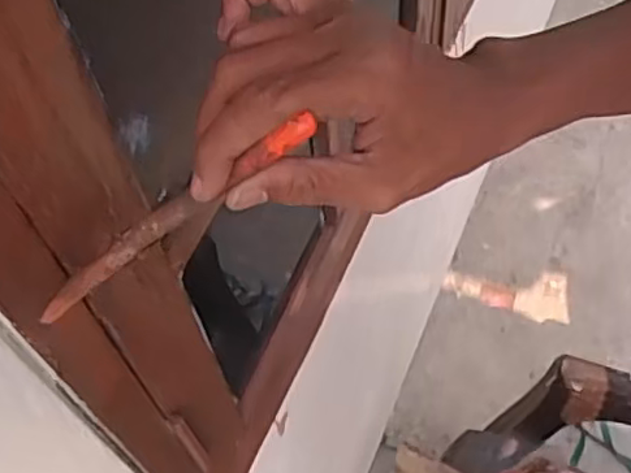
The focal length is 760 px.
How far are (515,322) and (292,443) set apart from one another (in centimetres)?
63.8

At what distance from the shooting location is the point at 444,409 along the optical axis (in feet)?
5.888

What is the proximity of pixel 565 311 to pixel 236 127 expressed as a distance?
1811 mm

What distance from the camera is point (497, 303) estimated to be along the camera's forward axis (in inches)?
73.78

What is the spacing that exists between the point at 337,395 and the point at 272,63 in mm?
1528

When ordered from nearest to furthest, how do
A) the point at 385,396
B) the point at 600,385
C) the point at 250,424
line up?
the point at 250,424
the point at 600,385
the point at 385,396

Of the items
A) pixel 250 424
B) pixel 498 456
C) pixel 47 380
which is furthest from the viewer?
pixel 498 456

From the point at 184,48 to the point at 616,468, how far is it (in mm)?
1507

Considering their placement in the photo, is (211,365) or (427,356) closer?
(211,365)

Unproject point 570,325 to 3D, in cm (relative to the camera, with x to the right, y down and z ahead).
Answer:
(64.4, 22.5, 193.2)

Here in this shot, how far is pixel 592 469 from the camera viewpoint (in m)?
1.679

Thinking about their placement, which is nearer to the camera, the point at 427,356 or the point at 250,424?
the point at 250,424

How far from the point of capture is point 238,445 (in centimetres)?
73.0

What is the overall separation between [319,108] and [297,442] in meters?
1.504

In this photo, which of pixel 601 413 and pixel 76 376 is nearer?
pixel 76 376

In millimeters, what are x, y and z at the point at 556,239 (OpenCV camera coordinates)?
(603, 8, 1917)

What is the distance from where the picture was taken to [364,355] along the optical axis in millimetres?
1767

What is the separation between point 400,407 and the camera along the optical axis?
1.775 metres

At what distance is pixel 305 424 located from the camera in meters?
1.693

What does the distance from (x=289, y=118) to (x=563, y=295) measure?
1811mm

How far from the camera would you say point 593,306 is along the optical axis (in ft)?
6.463

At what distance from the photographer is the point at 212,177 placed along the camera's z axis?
263 millimetres

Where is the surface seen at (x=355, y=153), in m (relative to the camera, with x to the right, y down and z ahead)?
(0.015, -0.031, 0.286)
